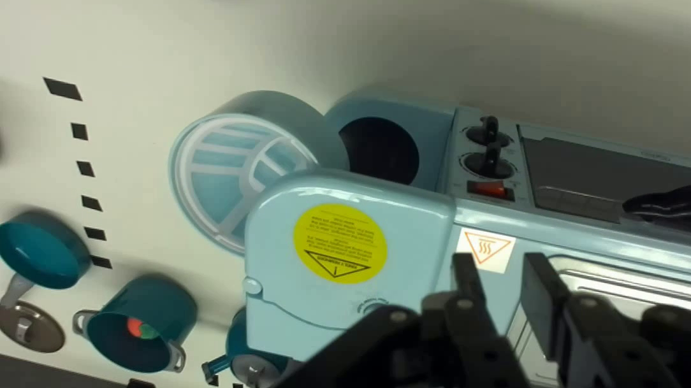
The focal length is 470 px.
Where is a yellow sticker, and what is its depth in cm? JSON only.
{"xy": [341, 246], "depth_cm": 31.4}
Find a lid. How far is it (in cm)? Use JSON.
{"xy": [32, 329], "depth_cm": 72.6}
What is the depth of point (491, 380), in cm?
9.1
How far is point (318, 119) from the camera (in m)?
0.334
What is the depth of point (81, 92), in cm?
50.8
